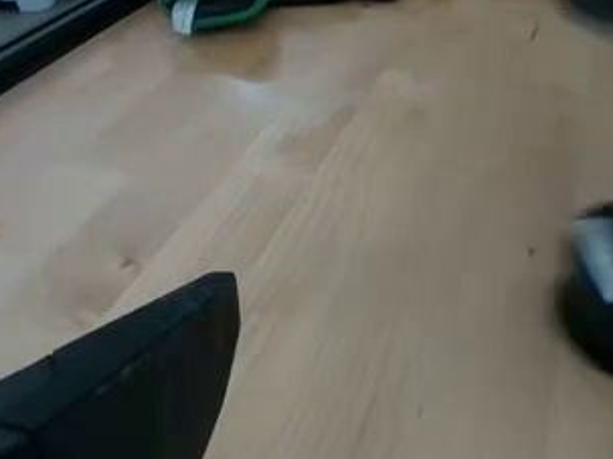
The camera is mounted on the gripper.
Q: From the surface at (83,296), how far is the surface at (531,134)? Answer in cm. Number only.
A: 23.8
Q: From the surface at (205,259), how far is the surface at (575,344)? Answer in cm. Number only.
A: 15.7
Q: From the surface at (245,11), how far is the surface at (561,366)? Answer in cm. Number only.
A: 34.1
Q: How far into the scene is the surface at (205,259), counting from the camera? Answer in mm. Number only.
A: 294
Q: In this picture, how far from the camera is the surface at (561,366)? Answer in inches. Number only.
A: 9.1
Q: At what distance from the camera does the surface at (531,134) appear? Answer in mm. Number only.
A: 351
